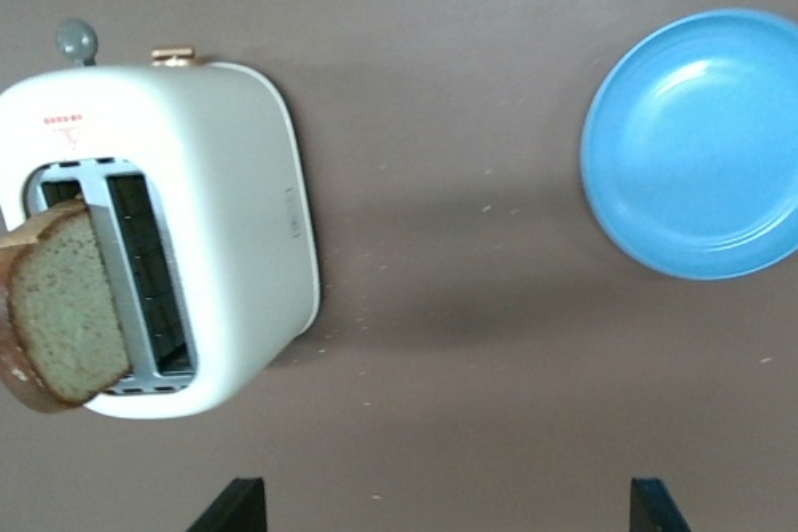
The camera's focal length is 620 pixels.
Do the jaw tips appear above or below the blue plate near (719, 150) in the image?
below
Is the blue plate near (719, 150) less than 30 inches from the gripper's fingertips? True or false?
true
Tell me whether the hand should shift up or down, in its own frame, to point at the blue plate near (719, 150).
up
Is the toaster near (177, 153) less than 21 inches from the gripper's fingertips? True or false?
true
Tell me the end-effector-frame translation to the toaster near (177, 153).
left by 6.6 inches; up by 4.1 inches; forward by 7.7 inches
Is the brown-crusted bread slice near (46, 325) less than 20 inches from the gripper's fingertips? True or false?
true
